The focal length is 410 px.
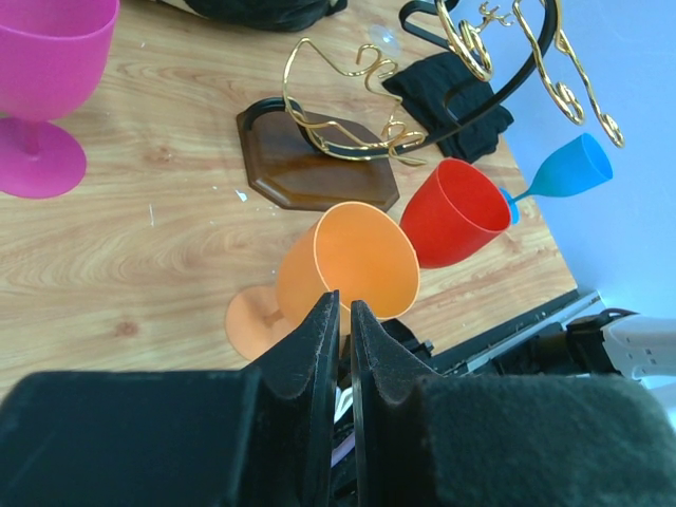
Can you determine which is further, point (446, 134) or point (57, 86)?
point (446, 134)

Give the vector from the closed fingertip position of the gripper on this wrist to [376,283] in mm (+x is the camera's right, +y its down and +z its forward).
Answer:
(25, 1, 159)

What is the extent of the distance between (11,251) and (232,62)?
0.32 m

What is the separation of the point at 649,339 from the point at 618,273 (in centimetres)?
41.8

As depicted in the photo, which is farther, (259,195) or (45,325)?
(259,195)

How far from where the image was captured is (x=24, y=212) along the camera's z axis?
1.015 feet

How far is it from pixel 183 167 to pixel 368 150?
0.742ft

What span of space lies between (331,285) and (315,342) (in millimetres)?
223

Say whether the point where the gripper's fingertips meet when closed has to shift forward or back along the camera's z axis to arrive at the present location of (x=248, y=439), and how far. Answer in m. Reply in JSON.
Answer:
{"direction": "back", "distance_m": 0.114}

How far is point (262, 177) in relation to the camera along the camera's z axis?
0.43 meters

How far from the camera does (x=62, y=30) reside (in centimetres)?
25.9

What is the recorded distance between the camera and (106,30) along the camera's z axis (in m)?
0.22

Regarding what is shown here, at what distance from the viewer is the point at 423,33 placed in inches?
13.78

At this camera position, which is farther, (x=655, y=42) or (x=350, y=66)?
(x=655, y=42)

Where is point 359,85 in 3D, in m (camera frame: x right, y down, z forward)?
(0.023, -0.262, 0.625)

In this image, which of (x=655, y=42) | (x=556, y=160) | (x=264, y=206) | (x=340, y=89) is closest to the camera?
(x=264, y=206)

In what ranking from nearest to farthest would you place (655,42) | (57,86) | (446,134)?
(57,86) < (446,134) < (655,42)

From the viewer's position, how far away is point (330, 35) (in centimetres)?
63.2

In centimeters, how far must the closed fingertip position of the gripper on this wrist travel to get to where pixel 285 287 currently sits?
12.6

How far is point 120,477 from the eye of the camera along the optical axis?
0.03 metres

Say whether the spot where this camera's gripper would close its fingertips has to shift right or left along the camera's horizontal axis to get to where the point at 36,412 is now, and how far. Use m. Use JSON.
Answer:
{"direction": "left", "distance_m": 0.024}

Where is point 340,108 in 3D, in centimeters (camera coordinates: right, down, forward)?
(-0.5, -20.8, 57.5)

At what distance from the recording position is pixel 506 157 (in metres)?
0.82

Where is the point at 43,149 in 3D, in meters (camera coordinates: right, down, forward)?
(-0.245, -0.088, 0.332)

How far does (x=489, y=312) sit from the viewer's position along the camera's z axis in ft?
1.93

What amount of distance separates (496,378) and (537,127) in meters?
0.93

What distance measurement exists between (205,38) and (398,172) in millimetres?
300
